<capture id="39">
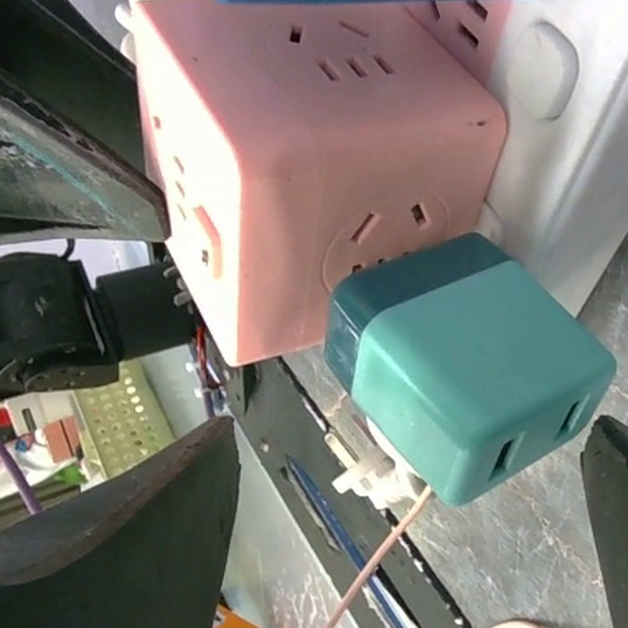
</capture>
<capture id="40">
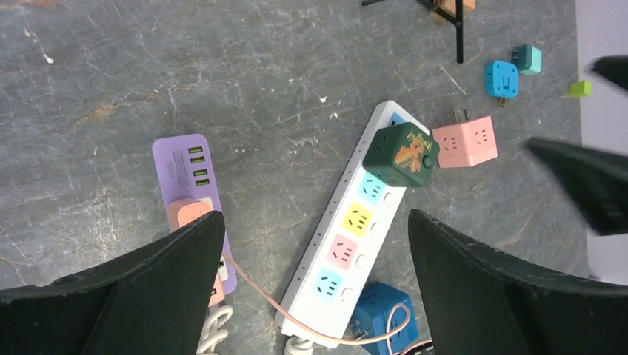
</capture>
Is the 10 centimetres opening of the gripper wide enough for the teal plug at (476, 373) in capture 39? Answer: Yep.
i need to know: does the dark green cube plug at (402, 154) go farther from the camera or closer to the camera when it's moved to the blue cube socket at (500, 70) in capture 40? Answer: Farther.
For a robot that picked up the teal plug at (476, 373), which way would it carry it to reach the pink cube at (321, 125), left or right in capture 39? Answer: Left.
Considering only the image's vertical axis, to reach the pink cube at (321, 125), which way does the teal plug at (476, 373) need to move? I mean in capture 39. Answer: Up.
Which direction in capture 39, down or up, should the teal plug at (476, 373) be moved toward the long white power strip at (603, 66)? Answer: Up.
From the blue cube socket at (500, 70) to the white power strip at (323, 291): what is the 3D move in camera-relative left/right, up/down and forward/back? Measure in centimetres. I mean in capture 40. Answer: Left: 29 centimetres, down: 30 centimetres and back: 16 centimetres.
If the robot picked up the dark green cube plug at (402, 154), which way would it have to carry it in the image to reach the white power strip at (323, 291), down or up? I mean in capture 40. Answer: Down.
